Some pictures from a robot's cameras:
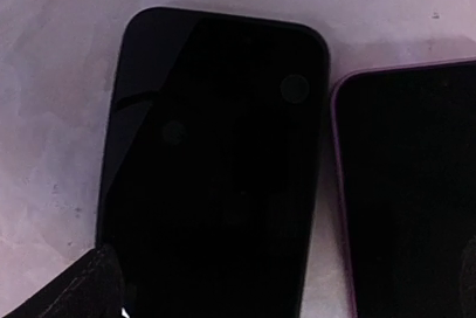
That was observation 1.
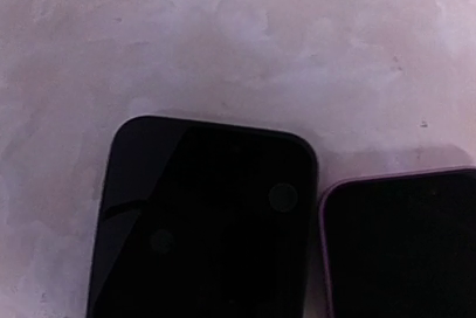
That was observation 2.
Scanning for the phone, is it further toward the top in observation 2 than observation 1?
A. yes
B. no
B
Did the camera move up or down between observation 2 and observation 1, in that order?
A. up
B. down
B
